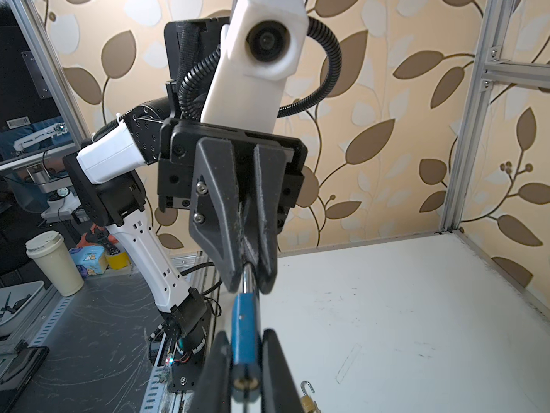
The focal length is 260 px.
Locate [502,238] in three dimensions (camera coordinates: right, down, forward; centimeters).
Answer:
(57.0, 7.3, 72.9)

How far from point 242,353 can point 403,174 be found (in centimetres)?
84.0

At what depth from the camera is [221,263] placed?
13.6cm

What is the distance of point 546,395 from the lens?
49.5 centimetres

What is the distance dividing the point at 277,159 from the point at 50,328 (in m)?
0.880

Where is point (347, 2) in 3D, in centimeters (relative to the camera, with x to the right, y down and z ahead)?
(15.9, -43.0, 59.0)

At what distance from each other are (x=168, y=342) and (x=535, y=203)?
2.855 feet

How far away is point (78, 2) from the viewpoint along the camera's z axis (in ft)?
1.726

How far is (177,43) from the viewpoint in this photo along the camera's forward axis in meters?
0.216

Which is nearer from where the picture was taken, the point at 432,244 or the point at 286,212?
the point at 286,212

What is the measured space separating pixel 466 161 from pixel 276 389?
0.901m

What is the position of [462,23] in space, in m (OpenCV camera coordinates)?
(0.429, -0.399, 0.640)

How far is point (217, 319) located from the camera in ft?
2.176

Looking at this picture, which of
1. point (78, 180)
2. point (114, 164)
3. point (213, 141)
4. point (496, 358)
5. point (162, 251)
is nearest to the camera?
point (213, 141)

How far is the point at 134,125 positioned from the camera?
10.99 inches

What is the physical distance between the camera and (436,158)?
80.1 cm

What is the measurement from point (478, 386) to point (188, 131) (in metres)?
0.638

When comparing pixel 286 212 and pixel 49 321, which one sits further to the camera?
pixel 49 321

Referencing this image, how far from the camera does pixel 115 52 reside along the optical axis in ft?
1.903

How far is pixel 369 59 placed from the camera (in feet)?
2.141

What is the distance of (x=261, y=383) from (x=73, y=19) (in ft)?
2.620

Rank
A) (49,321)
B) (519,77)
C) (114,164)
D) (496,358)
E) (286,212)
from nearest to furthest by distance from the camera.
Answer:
(286,212) < (114,164) < (496,358) < (519,77) < (49,321)
